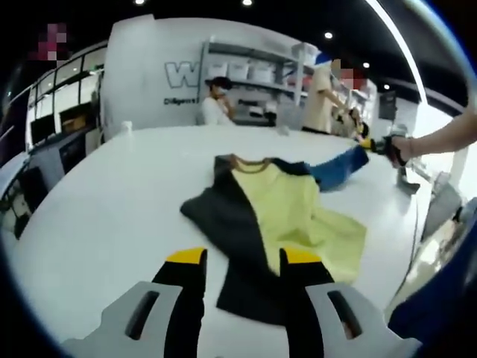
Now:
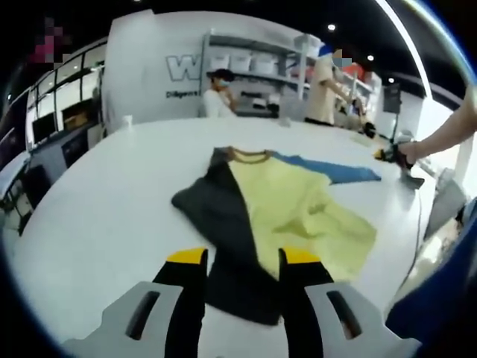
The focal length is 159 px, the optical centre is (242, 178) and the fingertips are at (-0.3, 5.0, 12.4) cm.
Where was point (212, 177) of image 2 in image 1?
[218, 186]
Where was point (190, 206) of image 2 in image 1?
[200, 215]
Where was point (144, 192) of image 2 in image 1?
[149, 199]
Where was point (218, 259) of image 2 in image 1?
[231, 269]
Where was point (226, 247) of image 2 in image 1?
[239, 257]
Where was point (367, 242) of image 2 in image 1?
[365, 246]
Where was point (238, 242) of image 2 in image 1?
[249, 250]
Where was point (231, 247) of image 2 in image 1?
[243, 255]
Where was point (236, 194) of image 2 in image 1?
[243, 202]
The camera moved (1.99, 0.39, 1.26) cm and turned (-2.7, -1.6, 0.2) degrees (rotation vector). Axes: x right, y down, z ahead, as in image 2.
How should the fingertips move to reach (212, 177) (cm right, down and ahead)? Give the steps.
Same point in image 1: (218, 186)
Lens distortion: small
Corrected for the turn = (218, 186) rotated by (2.7, 1.6, -0.2) degrees = (223, 179)
Disparity in x = 223 - 212 = 11 px
Pixels from centre = 223 - 242 = -19 px
Depth = (focal length * move right - pixels from centre * move ahead) / disparity = (159 * 1.99 - (-19) * 1.26) / 11 = (316.41 - (-23.94)) / 11 = 340.35 / 11 = 30.9 cm
Right of the camera = (x - centre x) * depth / focal length = (212 - 242) * 30.9 / 159 = -5.8 cm
Down from the camera = (y - centre y) * depth / focal length = (177 - 178) * 30.9 / 159 = -0.2 cm
From the fingertips = (right, down, depth) - fingertips = (-5.8, -0.2, 30.9) - (-0.3, 5.0, 12.4) = (-5.5, -5.2, 18.5) cm
Between the fingers? no
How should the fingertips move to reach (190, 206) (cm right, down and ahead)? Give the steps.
Same point in image 1: (200, 215)
Lens distortion: small
Corrected for the turn = (200, 215) rotated by (2.7, 1.6, -0.2) degrees = (205, 207)
Disparity in x = 205 - 190 = 15 px
Pixels from centre = 205 - 242 = -37 px
Depth = (focal length * move right - pixels from centre * move ahead) / disparity = (159 * 1.99 - (-37) * 1.26) / 15 = (316.41 - (-46.62)) / 15 = 363.03 / 15 = 24.2 cm
Right of the camera ≈ -8.3 cm
Down from the camera ≈ 4.5 cm
From the fingertips = (right, down, depth) - fingertips = (-8.3, 4.5, 24.2) - (-0.3, 5.0, 12.4) = (-8.0, -0.5, 11.8) cm
Between the fingers? no
